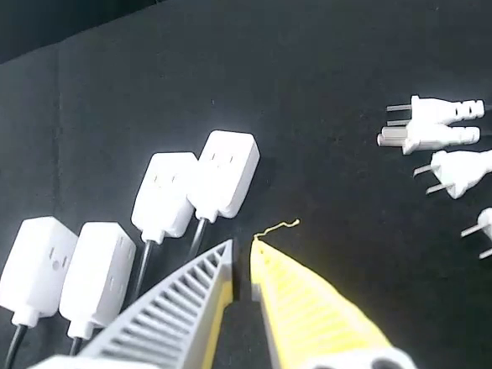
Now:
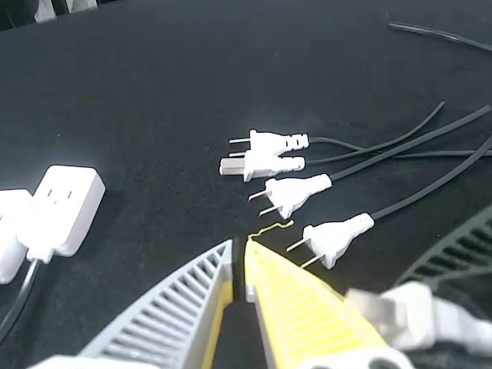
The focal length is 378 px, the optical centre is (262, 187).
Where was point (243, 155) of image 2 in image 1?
[405, 125]
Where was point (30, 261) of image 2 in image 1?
[199, 220]
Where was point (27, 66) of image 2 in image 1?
[186, 36]
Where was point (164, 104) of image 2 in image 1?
[316, 69]
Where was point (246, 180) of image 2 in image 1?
[407, 152]
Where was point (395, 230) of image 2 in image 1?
out of view
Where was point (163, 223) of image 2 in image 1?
[317, 193]
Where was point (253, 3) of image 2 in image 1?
out of view
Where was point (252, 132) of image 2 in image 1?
[414, 98]
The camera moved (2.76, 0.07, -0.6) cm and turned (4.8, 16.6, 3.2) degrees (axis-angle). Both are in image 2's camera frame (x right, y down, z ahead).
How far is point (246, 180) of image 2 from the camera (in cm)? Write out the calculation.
In image 1: (407, 152)
Lens distortion: small
Corrected for the turn = (407, 152) rotated by (-4.8, -16.6, -3.2) degrees = (289, 181)
Disparity in x = 289 - 246 = 43 px
Pixels from centre = 289 - 262 = 27 px
Depth = (focal length × move right - pixels from centre × move ahead) / disparity = (378 × 2.76 - 27 × (-0.6)) / 43 = (1043.28 - (-16.2)) / 43 = 1059.48 / 43 = 24.6 cm
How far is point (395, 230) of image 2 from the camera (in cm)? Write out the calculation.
In image 1: out of view, so can't triangulate
Depth ≈ 22.6 cm
